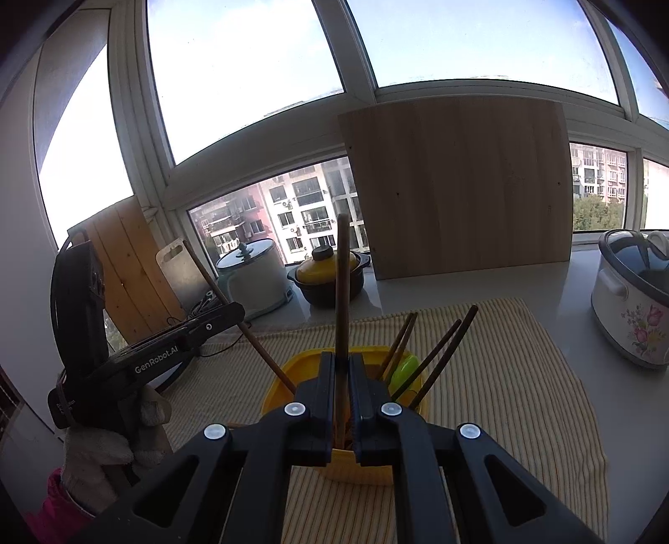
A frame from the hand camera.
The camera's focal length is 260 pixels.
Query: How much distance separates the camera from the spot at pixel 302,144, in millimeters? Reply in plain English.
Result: The range from the camera to the spot at pixel 302,144 is 547 mm.
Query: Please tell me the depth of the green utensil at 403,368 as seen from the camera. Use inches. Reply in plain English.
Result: The estimated depth of the green utensil at 403,368 from the camera is 8.8 in.
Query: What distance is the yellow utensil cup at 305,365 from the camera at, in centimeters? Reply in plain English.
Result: Measured from the camera, the yellow utensil cup at 305,365 is 27.0 cm away.
